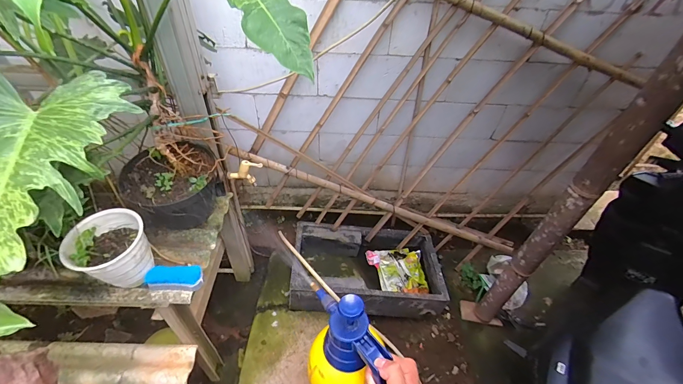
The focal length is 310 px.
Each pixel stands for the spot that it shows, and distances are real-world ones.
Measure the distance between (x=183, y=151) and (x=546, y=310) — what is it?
1.819 metres

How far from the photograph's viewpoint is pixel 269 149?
170.2cm

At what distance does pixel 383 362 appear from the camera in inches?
15.41

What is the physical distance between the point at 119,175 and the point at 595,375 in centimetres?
143.2

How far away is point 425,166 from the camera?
168.6cm

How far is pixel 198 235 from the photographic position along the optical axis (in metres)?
1.030

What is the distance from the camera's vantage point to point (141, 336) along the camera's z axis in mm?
1561

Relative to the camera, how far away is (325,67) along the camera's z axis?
1.411 m

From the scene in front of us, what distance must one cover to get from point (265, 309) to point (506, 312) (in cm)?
122.5

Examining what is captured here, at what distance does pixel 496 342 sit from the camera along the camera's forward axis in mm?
1498

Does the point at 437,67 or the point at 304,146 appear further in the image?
the point at 304,146

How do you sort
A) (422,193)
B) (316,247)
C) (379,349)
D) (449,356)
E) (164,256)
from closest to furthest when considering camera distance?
(379,349) → (164,256) → (449,356) → (316,247) → (422,193)

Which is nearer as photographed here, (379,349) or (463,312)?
(379,349)

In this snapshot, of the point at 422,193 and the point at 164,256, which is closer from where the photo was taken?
the point at 164,256

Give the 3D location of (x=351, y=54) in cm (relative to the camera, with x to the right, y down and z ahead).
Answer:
(4.4, -59.4, 134.7)

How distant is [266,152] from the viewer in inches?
67.51

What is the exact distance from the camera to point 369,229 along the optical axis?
1732 mm

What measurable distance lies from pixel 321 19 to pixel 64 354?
1493mm

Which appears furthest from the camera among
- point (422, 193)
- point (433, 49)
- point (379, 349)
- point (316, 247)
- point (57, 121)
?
point (422, 193)

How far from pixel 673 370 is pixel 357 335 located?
0.892 meters

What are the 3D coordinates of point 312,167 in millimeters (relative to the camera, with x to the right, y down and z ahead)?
(-147, -123, 1579)

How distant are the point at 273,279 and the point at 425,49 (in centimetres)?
135.1

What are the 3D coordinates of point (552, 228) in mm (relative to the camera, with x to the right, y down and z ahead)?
(733, 127, 1076)
